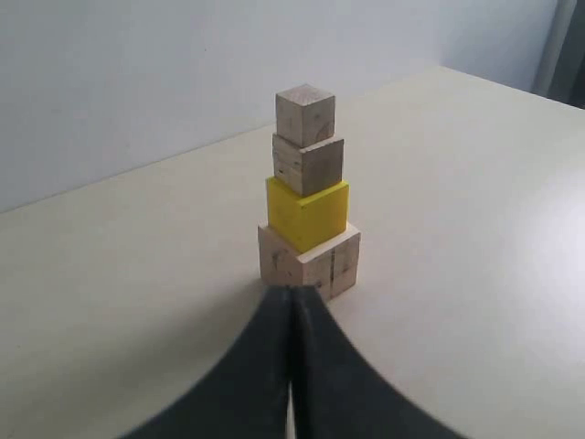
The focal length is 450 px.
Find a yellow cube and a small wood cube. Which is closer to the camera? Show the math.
Yellow cube: at (307, 221), depth: about 42.8 cm
Small wood cube: at (305, 109), depth: about 38.4 cm
Comparison: 38.4 < 42.8
Closer: small wood cube
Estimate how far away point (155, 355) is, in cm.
44.4
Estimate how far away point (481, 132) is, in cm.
81.6
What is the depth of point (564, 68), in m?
1.36
